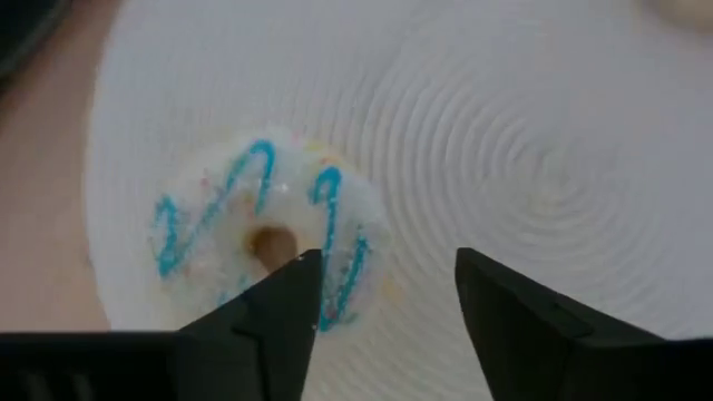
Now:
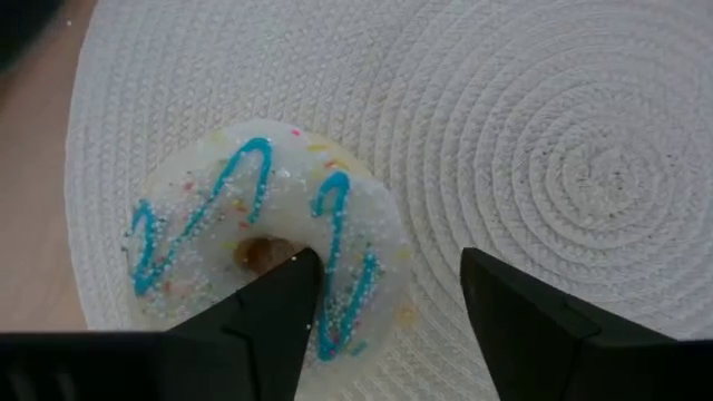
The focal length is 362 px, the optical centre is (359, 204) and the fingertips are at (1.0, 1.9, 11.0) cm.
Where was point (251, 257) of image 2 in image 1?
[257, 244]
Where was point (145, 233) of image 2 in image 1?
[168, 223]
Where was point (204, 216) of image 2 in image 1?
[218, 208]
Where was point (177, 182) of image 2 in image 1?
[194, 178]
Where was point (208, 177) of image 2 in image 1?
[221, 173]
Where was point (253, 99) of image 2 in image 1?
[256, 105]
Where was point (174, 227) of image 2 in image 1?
[192, 218]
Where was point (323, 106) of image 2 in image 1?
[316, 113]
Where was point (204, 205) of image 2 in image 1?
[218, 198]
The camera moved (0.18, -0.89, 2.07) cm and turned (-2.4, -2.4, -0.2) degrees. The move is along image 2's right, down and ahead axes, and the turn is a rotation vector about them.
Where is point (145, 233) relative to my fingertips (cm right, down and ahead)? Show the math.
Match in image 1: (168, 223)
Lens distortion: small
Without the rotation = (168, 223) rotated by (2.4, 2.4, 0.2) degrees = (187, 207)
Shift in x = 187 − 145 = 42 px
Pixels from centre = 187 − 359 = -172 px
Depth = (focal length × move right − pixels from centre × move ahead) / shift = (362 × 0.18 − (-172) × 2.07) / 42 = (65.16 − (-356.04)) / 42 = 421.2 / 42 = 10.0 cm
Right of the camera = (x − centre x) × depth / focal length = (145 − 359) × 10.0 / 362 = -5.9 cm
Down from the camera = (y − centre y) × depth / focal length = (233 − 204) × 10.0 / 362 = 0.8 cm
Offset = (right, down, depth) − fingertips = (-5.9, 0.8, 10.0) − (1.0, 1.9, 11.0) = (-6.9, -1.1, -1.0) cm
Between the fingers? no
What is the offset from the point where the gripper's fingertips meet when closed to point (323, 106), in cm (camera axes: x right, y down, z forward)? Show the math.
Match in image 1: (316, 113)
Lens distortion: small
Without the rotation = (316, 113) rotated by (2.4, 2.4, 0.2) degrees = (331, 97)
Shift in y = 97 − 106 = -9 px, too small to triangulate
Depth by eye ≈ 12.2 cm
Right of the camera = (x − centre x) × depth / focal length = (323 − 359) × 12.2 / 362 = -1.2 cm
Down from the camera = (y − centre y) × depth / focal length = (106 − 204) × 12.2 / 362 = -3.3 cm
Offset = (right, down, depth) − fingertips = (-1.2, -3.3, 12.2) − (1.0, 1.9, 11.0) = (-2.2, -5.2, 1.2) cm
Between the fingers? no
